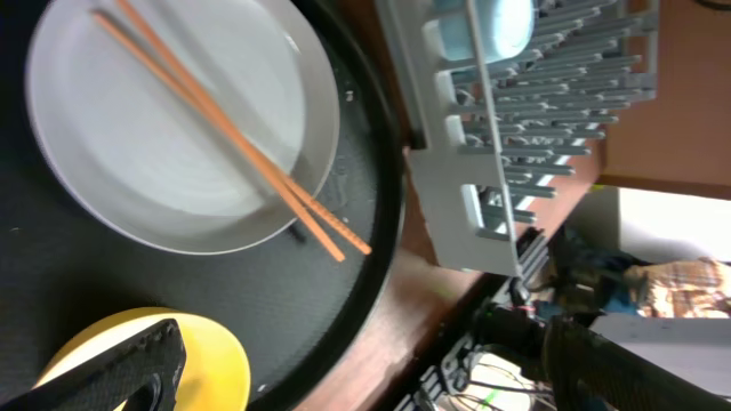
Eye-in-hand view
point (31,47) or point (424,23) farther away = point (424,23)
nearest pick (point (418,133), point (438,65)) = point (438,65)
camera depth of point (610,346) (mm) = 74
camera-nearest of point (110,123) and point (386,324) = point (110,123)
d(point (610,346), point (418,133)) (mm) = 315
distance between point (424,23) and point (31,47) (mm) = 251
